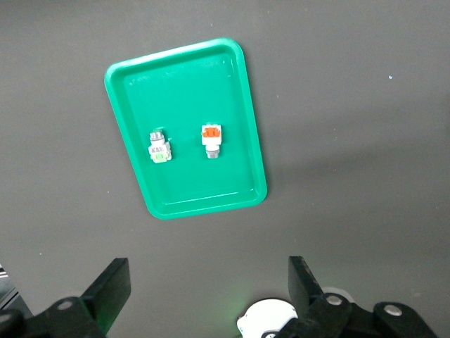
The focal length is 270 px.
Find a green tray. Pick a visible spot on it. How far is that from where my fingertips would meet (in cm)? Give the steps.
Where the fingertips would meet: at (210, 275), depth: about 16.4 cm
Green tray: at (176, 91), depth: about 53.2 cm
Ahead = object depth - fingertip depth = 53.2 - 16.4 = 36.8 cm
Right of the fingertips: about -8.9 cm
Down from the fingertips: about -22.0 cm
Straight-line distance = sqrt(ahead^2 + right^2 + down^2) = sqrt(36.8^2 + (-8.9)^2 + (-22.0)^2) = 43.8 cm
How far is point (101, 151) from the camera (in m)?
0.586
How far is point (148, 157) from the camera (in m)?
0.581
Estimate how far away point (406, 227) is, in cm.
61.1
